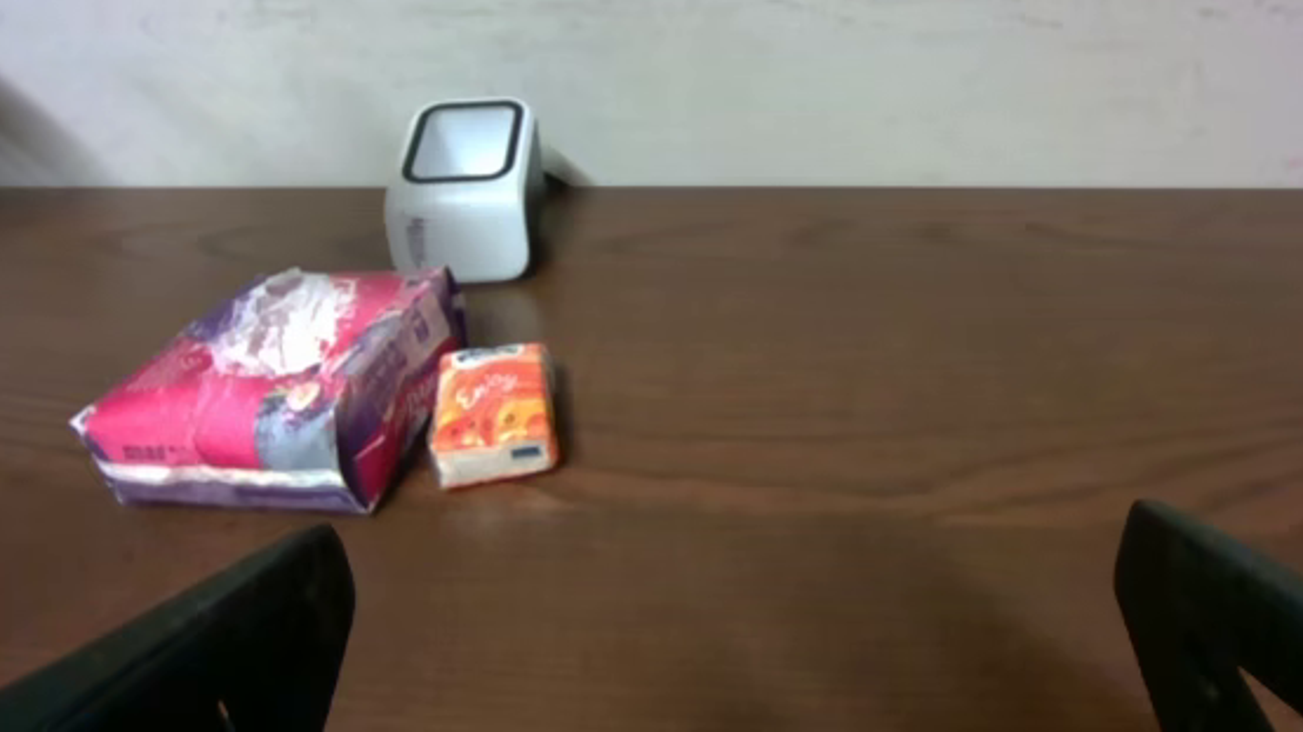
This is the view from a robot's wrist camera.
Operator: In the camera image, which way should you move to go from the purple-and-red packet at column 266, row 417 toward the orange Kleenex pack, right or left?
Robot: Right.
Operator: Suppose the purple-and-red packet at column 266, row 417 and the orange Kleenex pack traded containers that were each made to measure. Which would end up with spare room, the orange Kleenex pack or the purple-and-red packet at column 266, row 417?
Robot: The orange Kleenex pack.
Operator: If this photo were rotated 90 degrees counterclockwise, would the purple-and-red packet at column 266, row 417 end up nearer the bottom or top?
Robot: Bottom.
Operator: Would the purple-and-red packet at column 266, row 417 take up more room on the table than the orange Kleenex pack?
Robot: Yes.
